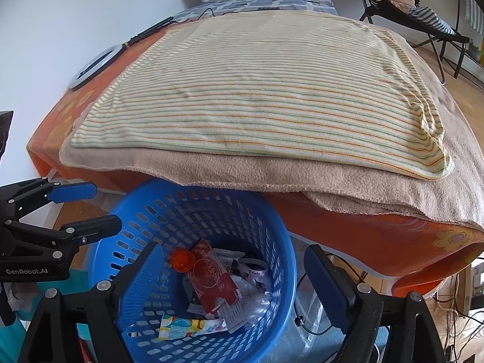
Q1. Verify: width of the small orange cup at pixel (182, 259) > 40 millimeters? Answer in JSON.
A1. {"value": true}

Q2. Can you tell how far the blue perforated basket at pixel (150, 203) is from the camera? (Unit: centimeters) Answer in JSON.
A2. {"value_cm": 27.8}

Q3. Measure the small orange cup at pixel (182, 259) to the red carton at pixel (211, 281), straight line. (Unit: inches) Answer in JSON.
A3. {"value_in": 2.9}

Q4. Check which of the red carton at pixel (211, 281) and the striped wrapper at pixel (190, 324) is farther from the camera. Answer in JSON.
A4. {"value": "red carton"}

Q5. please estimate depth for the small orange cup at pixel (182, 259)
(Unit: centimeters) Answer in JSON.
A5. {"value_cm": 36.9}

